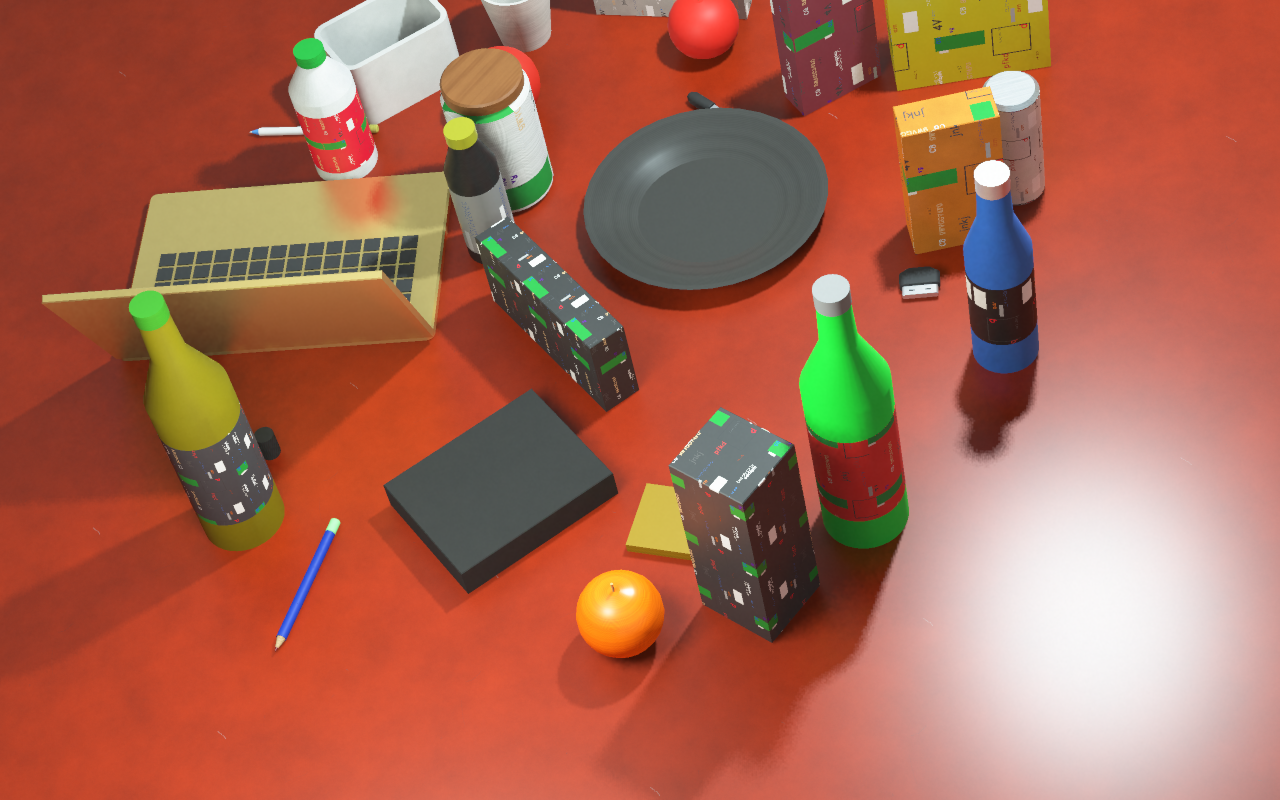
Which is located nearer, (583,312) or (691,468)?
(691,468)

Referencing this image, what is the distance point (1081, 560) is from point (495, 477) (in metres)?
0.523

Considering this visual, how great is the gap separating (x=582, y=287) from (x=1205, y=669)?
0.718 m

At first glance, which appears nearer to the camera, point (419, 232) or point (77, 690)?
point (77, 690)

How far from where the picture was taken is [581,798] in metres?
2.201

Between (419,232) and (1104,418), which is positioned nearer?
(1104,418)

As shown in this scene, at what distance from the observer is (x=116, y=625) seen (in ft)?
7.839

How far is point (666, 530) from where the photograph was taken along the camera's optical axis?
2347 mm

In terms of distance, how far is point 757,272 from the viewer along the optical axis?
2503 mm

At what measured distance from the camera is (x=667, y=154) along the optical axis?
263.7 centimetres

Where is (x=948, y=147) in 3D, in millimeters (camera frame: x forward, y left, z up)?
(2411, -279, 228)

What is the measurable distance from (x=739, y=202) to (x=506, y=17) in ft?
1.105

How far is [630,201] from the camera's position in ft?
8.554

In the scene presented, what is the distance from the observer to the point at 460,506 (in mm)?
2372

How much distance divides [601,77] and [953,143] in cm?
46.9

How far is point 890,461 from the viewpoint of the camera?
2.239 metres

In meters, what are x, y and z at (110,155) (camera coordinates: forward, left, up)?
(2.776, 0.551, 0.255)
